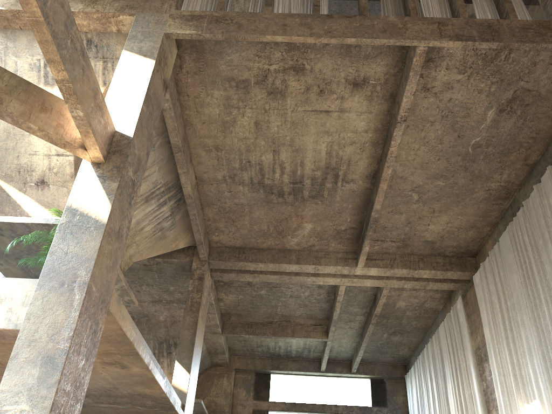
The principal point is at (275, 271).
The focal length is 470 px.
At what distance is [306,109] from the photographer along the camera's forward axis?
397 inches

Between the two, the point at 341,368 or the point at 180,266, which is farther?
the point at 341,368

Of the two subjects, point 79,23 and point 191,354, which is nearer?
point 79,23

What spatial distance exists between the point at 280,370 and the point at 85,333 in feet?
56.5

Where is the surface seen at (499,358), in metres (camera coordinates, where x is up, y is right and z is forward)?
(-2.22, 5.68, 12.05)

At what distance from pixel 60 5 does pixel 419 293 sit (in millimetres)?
13981

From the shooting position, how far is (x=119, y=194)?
6371mm

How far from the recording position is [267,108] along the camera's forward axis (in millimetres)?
10105

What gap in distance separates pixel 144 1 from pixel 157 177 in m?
3.89

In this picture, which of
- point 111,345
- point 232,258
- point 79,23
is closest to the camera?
point 111,345

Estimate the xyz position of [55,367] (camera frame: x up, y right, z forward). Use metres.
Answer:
(-1.02, -2.32, 5.00)

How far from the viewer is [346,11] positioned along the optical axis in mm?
12529

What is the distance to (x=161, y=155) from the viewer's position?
1112cm

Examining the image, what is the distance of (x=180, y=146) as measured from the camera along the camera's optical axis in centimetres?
1047

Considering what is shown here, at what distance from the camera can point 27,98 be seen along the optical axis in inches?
242

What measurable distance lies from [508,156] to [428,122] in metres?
2.25

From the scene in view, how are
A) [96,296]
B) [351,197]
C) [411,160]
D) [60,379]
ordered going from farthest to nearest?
1. [351,197]
2. [411,160]
3. [96,296]
4. [60,379]

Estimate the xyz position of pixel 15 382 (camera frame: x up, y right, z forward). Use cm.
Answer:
(-116, -270, 492)

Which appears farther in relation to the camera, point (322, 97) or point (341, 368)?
point (341, 368)

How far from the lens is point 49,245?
733 cm

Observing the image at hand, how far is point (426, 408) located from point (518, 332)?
7.90 metres

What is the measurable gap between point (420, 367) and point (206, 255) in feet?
33.9

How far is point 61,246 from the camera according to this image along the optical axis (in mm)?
5820
